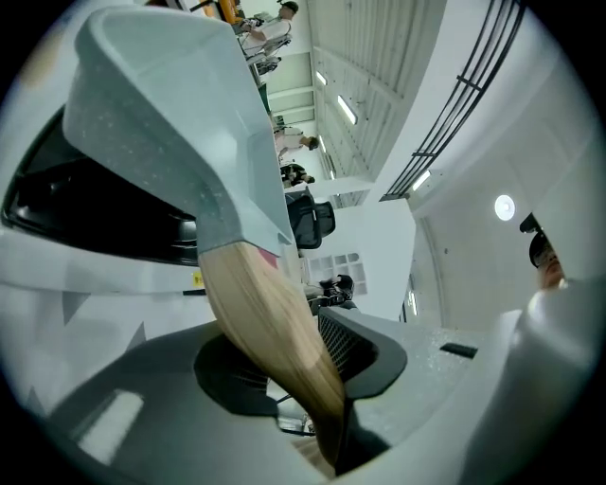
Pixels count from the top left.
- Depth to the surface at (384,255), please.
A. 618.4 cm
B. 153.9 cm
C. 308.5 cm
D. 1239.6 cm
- C
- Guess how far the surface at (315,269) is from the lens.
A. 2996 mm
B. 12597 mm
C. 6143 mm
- A
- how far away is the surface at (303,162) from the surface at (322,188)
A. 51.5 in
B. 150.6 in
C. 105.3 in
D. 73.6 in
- C
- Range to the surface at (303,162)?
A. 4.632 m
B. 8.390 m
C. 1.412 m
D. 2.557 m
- A
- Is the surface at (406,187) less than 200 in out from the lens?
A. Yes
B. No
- A
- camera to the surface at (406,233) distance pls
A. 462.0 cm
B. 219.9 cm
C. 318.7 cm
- C
